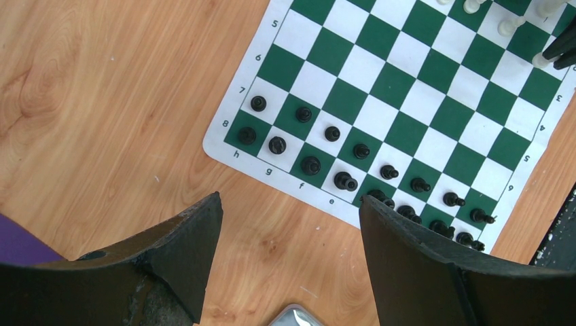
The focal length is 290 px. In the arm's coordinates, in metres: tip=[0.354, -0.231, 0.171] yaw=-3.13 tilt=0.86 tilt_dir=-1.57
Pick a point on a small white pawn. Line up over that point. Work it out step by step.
Small white pawn: at (509, 25)
Where the gripper would land: (287, 178)
Offset right in the picture: about 0.230 m
Offset up in the picture: about 0.162 m
Picture right, in the arm's axes = (cos(yaw), sin(yaw)) = (cos(-3.13), sin(-3.13)) = (-1.000, -0.012)
Picture up, in the arm's axes = (-sin(yaw), cos(yaw)) = (0.012, -1.000)
Move = offset right * picture right + offset up * picture up = 0.230 * (-1.000, -0.012) + 0.162 * (0.012, -1.000) = (-0.228, -0.165) m
Target = tip + move = (0.354, -0.231) + (-0.228, -0.165) = (0.126, -0.396) m
Length of the move = sqrt((-0.228)^2 + (-0.165)^2) = 0.281 m
Lined up to begin with (within 0.02 m)? 0.281 >= 0.02, so no
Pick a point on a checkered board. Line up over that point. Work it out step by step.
Checkered board: at (405, 71)
Where the gripper would land: (287, 178)
Offset right in the picture: about 0.122 m
Offset up in the picture: about 0.113 m
Picture right, in the arm's axes = (cos(yaw), sin(yaw)) = (cos(-3.13), sin(-3.13)) = (-1.000, -0.012)
Picture up, in the arm's axes = (-sin(yaw), cos(yaw)) = (0.012, -1.000)
Move = offset right * picture right + offset up * picture up = 0.122 * (-1.000, -0.012) + 0.113 * (0.012, -1.000) = (-0.121, -0.114) m
Target = tip + move = (0.354, -0.231) + (-0.121, -0.114) = (0.233, -0.345) m
Length of the move = sqrt((-0.121)^2 + (-0.114)^2) = 0.166 m
Lined up to begin with (within 0.02 m)? 0.166 >= 0.02, so no
